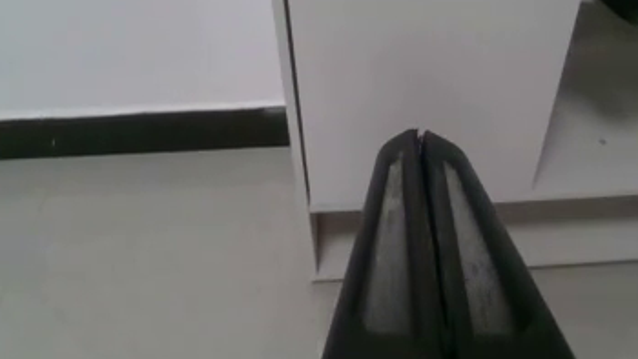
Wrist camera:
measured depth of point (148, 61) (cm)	81
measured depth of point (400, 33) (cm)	48
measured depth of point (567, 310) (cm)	68
